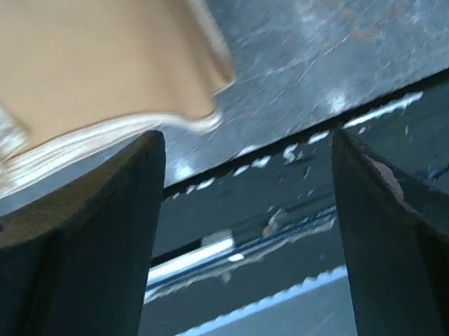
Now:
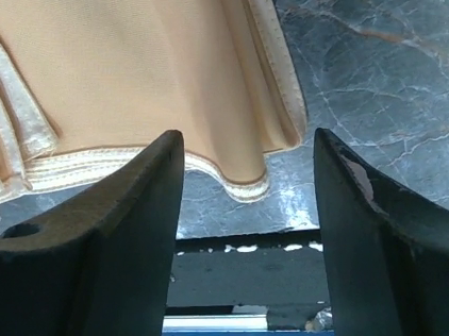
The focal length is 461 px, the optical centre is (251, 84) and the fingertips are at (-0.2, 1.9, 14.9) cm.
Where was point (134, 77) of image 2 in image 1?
[92, 63]
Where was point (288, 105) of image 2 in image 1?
[219, 54]
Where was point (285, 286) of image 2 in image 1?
[240, 205]
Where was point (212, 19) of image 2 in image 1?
[152, 0]
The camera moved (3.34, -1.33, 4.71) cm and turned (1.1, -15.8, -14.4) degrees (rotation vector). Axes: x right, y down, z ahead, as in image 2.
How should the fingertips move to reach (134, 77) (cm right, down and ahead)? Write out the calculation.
Same point in image 1: (92, 63)
Lens distortion: small
With the camera's turn undone = (92, 63) rotated by (-1.1, 15.8, 14.4) degrees = (232, 51)
Parallax in x = 232 - 134 = 98 px
Pixels from centre = 232 - 251 = -19 px
Depth = (focal length × move right - pixels from centre × move ahead) / parallax = (461 × 3.34 - (-19) × 4.71) / 98 = (1539.74 - (-89.49)) / 98 = 1629.23 / 98 = 16.6 cm
Right of the camera = (x - centre x) × depth / focal length = (134 - 251) × 16.6 / 461 = -4.2 cm
Down from the camera = (y - centre y) × depth / focal length = (77 - 84) × 16.6 / 461 = -0.3 cm
From the fingertips = (right, down, depth) - fingertips = (-4.2, -0.3, 16.6) - (-0.2, 1.9, 14.9) = (-4.0, -2.2, 1.7) cm
If I closed now, would that point be between the fingertips? no
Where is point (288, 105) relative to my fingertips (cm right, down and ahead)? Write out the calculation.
Same point in image 1: (219, 54)
Lens distortion: small
With the camera's turn undone = (219, 54) rotated by (-1.1, 15.8, 14.4) degrees = (354, 71)
Parallax in x = 354 - 288 = 66 px
Pixels from centre = 354 - 251 = 103 px
Depth = (focal length × move right - pixels from centre × move ahead) / parallax = (461 × 3.34 - 103 × 4.71) / 66 = (1539.74 - 485.13) / 66 = 1054.61 / 66 = 16.0 cm
Right of the camera = (x - centre x) × depth / focal length = (288 - 251) × 16.0 / 461 = 1.3 cm
Down from the camera = (y - centre y) × depth / focal length = (105 - 84) × 16.0 / 461 = 0.7 cm
From the fingertips = (right, down, depth) - fingertips = (1.3, 0.7, 16.0) - (-0.2, 1.9, 14.9) = (1.5, -1.2, 1.1) cm
If I closed now, would that point be between the fingertips? no
